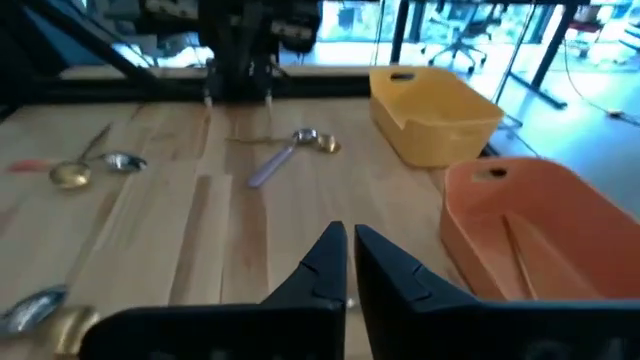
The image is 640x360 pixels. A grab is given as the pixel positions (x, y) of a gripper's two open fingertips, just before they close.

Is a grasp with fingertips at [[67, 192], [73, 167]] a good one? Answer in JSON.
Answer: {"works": true}

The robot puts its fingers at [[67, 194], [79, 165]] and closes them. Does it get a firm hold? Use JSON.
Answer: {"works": true}

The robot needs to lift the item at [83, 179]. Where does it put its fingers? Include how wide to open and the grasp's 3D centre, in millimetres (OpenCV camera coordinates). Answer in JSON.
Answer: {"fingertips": [[44, 189], [101, 169]], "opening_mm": 62, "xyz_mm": [-315, -1, 399]}

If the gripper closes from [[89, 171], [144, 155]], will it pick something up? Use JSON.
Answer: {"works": false, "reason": "blocked"}

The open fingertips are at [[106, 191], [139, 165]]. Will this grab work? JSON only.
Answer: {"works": false, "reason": "slips"}

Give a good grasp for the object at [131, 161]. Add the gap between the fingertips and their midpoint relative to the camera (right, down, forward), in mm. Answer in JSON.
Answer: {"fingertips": [[102, 170], [140, 153]], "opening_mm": 52, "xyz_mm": [-276, -24, 433]}

